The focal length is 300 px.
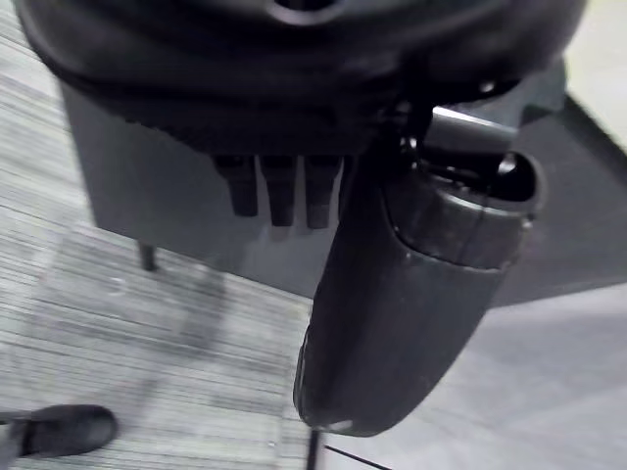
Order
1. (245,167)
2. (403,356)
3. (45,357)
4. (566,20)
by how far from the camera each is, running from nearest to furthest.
(566,20)
(403,356)
(245,167)
(45,357)

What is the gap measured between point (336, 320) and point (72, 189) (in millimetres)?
735

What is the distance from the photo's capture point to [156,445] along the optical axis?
51.9cm

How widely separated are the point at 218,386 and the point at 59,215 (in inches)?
17.59

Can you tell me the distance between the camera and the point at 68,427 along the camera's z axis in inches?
17.76

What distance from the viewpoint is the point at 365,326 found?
0.062 m

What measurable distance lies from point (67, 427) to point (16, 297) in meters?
0.228

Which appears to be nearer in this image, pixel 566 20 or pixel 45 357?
pixel 566 20

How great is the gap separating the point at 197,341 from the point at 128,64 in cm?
65.3

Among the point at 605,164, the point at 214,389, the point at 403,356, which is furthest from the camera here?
the point at 214,389

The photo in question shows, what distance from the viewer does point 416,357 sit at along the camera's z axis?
0.202 ft

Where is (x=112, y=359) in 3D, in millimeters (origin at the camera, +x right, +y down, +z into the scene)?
(-382, 200, 526)

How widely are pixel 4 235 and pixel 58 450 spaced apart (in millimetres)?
365

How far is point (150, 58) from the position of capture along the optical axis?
4.3 cm

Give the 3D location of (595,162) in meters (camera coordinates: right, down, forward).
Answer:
(0.144, -0.046, 0.160)

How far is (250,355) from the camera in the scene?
659 millimetres

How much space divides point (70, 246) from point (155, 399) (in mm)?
323

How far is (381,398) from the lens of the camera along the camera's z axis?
0.068 m

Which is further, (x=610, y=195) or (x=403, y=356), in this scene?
(x=610, y=195)

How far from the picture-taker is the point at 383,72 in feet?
0.147

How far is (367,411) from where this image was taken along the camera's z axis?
70 mm

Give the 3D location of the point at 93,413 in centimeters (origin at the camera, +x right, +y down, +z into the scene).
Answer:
(-38.3, 27.2, 48.3)

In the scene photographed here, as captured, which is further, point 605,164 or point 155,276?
point 155,276
